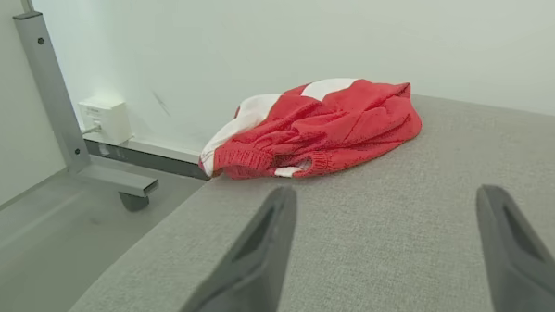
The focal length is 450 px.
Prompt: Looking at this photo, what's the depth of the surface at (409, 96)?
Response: 0.523 m.

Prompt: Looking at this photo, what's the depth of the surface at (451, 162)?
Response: 0.392 m.

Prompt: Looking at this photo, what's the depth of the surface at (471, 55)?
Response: 0.662 m.

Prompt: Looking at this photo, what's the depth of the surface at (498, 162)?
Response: 0.381 m.

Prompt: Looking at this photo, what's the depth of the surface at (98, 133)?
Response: 1.114 m.

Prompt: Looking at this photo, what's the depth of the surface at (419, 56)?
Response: 0.705 m.

